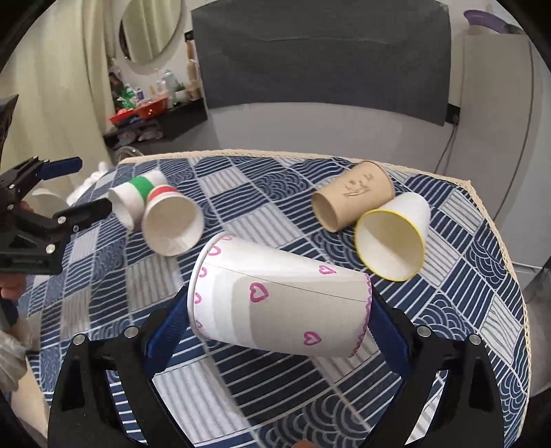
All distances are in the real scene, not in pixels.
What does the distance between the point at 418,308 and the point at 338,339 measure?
0.133 metres

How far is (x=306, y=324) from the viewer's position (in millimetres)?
91

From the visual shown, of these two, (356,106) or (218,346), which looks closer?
(218,346)

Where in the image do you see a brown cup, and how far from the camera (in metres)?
(351, 196), 0.214 metres

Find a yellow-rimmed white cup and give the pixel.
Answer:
(393, 234)

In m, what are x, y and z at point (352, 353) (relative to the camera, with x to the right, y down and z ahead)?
(0.042, 0.066, 0.094)

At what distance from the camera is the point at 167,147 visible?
3.854ft

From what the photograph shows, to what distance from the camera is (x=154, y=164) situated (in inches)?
17.93

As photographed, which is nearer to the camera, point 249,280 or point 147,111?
point 249,280

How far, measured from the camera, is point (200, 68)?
0.798 m

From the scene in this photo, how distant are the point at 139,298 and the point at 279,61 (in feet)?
3.112

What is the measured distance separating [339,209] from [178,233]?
7.45 inches

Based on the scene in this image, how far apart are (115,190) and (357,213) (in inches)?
12.75

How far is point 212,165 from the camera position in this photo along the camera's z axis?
396mm

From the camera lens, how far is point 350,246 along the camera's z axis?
0.228 meters

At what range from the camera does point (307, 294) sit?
0.094 meters

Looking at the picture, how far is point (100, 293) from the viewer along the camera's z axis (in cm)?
19.8

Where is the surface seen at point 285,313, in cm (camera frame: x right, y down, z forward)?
(0.5, 3.8, 9.2)

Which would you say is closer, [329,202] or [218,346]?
[218,346]
